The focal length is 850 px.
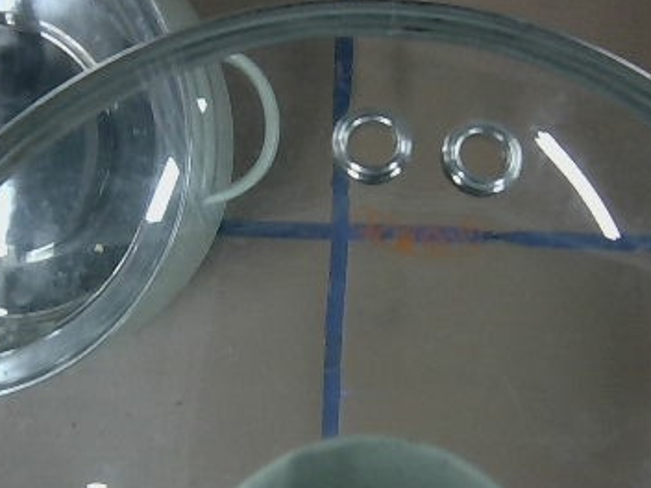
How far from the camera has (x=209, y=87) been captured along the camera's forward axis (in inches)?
14.13

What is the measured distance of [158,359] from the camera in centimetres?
51.3

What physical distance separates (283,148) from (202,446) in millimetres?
188

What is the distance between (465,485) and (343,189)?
0.352 m

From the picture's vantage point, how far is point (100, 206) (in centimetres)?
34.8

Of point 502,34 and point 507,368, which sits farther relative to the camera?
point 507,368

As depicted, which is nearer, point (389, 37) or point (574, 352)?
point (389, 37)

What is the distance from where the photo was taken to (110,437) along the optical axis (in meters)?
0.519

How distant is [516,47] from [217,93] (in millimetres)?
203

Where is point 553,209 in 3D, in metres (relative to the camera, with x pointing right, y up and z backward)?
(0.130, 0.019, -0.490)

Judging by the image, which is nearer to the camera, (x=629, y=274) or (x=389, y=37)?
(x=389, y=37)

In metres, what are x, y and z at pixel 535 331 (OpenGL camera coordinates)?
(0.124, -0.052, -0.505)

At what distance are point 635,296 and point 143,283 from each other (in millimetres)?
291

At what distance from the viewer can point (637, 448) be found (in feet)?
1.672

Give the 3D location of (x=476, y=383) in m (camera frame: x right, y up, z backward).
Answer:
(0.090, -0.084, -0.509)

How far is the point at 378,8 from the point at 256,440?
37.4cm

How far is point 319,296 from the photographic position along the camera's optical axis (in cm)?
50.6

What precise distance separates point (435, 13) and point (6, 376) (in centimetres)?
25.3

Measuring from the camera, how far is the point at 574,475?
51.3 cm

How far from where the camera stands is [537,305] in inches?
19.80

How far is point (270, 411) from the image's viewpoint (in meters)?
0.515
